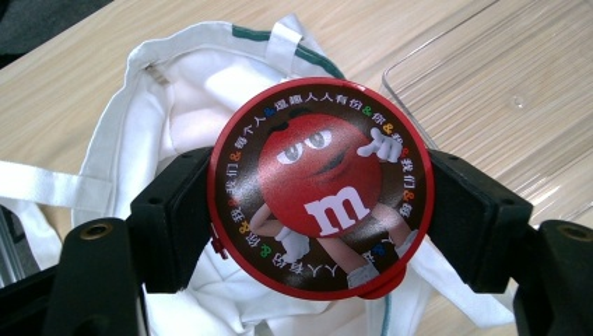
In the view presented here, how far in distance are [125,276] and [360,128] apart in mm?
68

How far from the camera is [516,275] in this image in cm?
7.2

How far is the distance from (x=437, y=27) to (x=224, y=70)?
22.4 centimetres

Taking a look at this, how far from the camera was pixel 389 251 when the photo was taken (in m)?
0.083

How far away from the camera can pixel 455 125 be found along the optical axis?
0.298 m

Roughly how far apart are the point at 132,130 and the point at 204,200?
0.211 meters

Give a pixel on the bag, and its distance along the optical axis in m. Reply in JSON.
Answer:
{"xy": [174, 111], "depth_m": 0.295}

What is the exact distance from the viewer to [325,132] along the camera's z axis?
0.290 ft

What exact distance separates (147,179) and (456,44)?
12.90 inches

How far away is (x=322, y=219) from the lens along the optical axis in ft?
0.277

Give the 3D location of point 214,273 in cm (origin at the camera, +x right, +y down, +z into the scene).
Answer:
(-7.8, 10.0, 28.8)

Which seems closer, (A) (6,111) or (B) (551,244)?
(B) (551,244)

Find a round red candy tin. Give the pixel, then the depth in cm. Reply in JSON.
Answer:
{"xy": [320, 189], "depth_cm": 8.6}

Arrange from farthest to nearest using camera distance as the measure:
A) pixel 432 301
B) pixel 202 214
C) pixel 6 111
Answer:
pixel 6 111
pixel 432 301
pixel 202 214

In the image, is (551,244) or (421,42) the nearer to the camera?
(551,244)

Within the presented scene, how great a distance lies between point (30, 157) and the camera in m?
0.330

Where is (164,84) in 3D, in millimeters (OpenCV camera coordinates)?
(-126, -80, 288)

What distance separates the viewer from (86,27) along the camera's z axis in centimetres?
34.8

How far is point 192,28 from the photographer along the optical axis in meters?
0.237
